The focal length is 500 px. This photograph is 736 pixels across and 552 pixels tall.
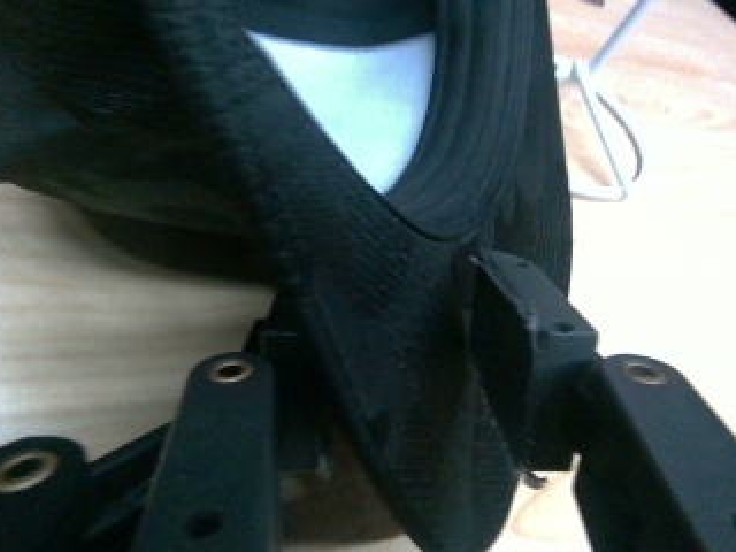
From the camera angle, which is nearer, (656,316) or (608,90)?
(656,316)

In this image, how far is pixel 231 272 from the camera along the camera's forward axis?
151 mm

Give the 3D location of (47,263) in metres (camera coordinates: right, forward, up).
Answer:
(-0.087, 0.132, 0.003)

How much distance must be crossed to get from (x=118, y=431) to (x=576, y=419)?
0.10 m

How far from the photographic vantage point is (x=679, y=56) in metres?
0.42

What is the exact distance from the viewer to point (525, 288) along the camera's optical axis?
0.09m

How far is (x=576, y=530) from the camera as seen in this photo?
142mm

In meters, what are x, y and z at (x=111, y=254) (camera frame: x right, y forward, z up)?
(-0.073, 0.140, 0.006)

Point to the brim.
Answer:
(392,288)

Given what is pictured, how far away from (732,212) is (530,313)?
0.28m

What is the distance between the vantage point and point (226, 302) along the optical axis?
0.473 ft

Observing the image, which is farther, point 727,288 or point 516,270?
point 727,288

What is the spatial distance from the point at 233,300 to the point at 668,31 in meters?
0.49

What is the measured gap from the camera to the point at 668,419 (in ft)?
0.20

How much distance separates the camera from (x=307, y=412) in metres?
0.08

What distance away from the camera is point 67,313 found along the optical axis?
12.6cm

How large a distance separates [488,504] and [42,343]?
11.1 centimetres

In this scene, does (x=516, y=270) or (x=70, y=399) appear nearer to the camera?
(x=516, y=270)
